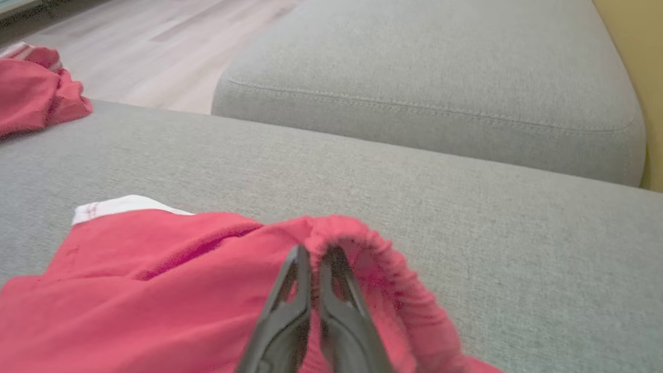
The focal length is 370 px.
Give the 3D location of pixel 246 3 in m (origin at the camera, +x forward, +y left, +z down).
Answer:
(2.107, 0.470, -1.000)

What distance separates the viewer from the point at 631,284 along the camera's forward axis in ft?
0.632

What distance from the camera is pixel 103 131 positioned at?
13.86 inches

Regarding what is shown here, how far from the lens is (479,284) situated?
7.54 inches

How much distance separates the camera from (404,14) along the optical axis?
585 millimetres

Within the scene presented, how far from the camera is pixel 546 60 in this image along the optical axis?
1.567 ft

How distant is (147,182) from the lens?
271 millimetres

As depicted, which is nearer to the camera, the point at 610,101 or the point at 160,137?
the point at 160,137

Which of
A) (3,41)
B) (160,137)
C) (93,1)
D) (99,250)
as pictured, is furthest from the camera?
(93,1)

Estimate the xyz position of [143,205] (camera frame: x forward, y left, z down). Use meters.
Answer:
(0.220, 0.115, 0.011)

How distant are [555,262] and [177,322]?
0.194 meters

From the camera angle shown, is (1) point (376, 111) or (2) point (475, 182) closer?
(2) point (475, 182)

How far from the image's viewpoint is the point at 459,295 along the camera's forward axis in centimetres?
18.5

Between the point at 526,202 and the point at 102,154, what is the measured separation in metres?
0.333

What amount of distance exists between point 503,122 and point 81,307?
425mm

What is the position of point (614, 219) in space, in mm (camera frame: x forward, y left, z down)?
(237, -178, 21)

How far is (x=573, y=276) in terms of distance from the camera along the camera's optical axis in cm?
19.6

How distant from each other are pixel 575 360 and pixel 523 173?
15.9cm

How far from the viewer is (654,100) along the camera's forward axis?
1.516 feet

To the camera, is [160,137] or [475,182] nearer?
[475,182]

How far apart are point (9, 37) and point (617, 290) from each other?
2625mm

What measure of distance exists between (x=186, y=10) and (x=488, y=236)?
88.52 inches

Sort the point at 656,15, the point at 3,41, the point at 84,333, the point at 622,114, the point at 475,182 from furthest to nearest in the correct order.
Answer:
the point at 3,41
the point at 656,15
the point at 622,114
the point at 475,182
the point at 84,333
